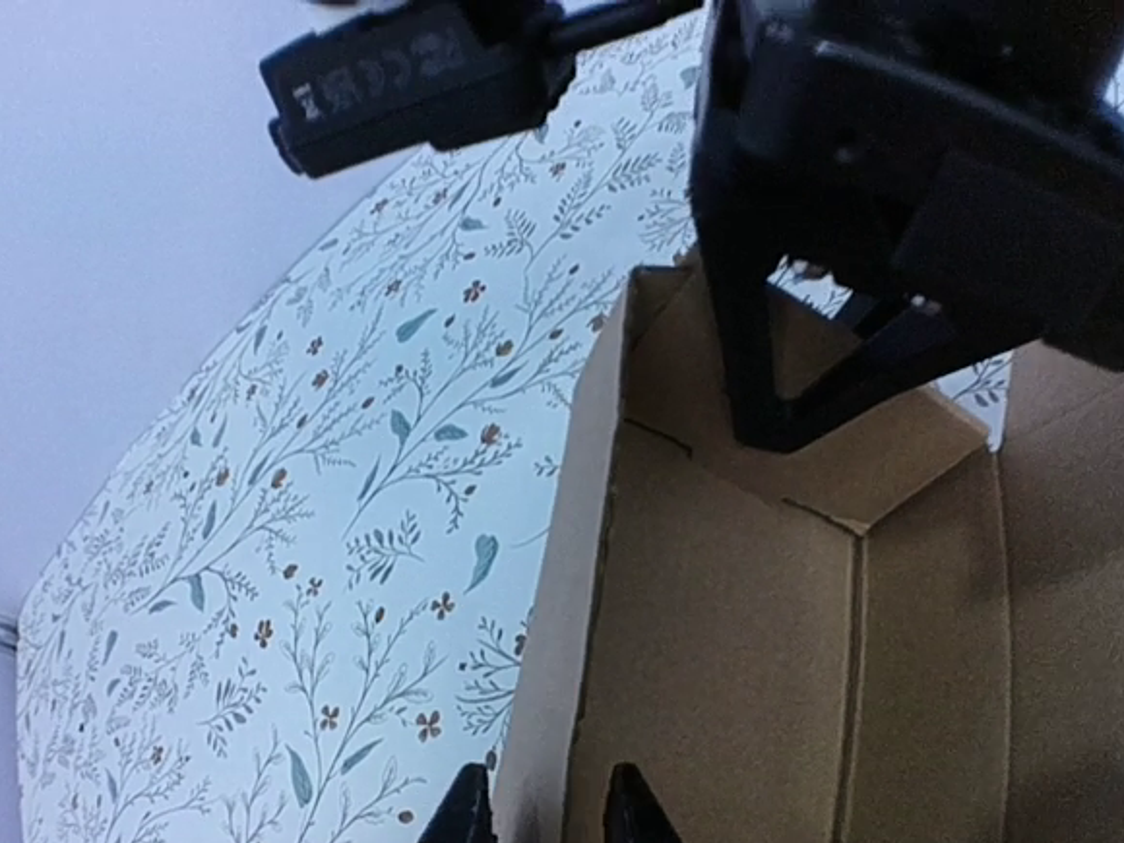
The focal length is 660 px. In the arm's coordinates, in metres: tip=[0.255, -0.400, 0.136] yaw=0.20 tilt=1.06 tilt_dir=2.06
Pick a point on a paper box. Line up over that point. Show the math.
Paper box: at (749, 659)
Where the gripper would land: (734, 802)
Offset right in the picture ≈ 0.022 m
Offset up in the picture ≈ 0.033 m
Picture right, in the arm's axes = (cos(yaw), sin(yaw)) = (cos(0.20), sin(0.20)) = (0.980, 0.199)
Picture up, in the arm's axes = (-sin(yaw), cos(yaw)) = (-0.199, 0.980)
Move = offset right × picture right + offset up × picture up = 0.022 × (0.980, 0.199) + 0.033 × (-0.199, 0.980) = (0.015, 0.037) m
New position = tip + move = (0.255, -0.400) + (0.015, 0.037) = (0.270, -0.363) m
Distance to move = √(0.015² + 0.037²) = 0.040 m
Lined up before the move (within 0.02 m)? 0.040 ≥ 0.02, so no
